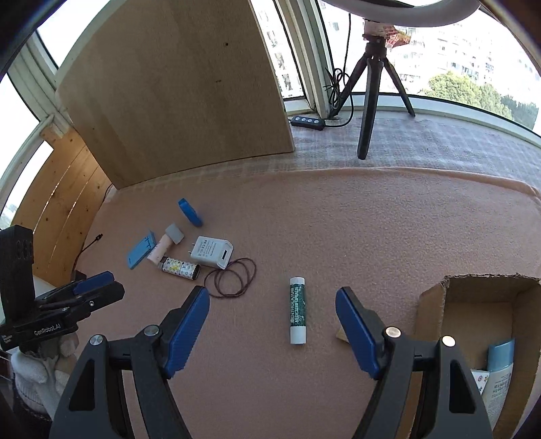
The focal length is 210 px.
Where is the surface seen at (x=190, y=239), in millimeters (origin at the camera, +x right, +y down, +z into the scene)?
(-125, 8, 308)

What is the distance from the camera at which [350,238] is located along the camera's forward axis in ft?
0.758

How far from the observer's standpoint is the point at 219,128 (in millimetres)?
319

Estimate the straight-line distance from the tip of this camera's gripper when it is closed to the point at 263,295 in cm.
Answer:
10.8

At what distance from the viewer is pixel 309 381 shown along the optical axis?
171 millimetres

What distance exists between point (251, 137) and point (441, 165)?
0.319m

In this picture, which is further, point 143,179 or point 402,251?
point 143,179

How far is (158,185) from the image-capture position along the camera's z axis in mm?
425

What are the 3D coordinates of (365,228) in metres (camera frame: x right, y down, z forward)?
(0.111, -0.007, 0.231)

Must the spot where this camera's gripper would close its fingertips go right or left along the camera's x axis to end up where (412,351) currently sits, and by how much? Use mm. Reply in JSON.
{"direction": "right", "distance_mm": 52}

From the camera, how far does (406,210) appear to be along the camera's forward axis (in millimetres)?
222

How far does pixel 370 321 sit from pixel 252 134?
0.326 metres

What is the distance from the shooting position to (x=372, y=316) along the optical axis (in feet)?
0.268

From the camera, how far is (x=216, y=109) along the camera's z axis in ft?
0.945

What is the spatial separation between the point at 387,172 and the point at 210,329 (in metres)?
0.317

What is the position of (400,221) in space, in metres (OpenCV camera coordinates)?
(0.157, -0.016, 0.220)

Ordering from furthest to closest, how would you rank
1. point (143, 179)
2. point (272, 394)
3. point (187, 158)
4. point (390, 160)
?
point (143, 179) → point (187, 158) → point (390, 160) → point (272, 394)

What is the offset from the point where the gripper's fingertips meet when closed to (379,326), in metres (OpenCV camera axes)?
(0.045, 0.003, -0.054)

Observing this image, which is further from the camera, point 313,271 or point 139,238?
point 139,238

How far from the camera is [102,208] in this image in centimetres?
50.2

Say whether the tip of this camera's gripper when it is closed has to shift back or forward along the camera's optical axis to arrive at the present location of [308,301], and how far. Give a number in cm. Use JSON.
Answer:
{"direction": "forward", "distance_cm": 8.4}

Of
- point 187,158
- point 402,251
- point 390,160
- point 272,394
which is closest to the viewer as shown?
point 272,394

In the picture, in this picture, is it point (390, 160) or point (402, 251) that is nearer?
point (402, 251)

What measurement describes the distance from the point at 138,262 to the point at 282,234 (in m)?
0.268

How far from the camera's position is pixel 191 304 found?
92 millimetres

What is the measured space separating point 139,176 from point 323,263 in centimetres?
49.2

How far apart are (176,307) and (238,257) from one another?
11.6 cm
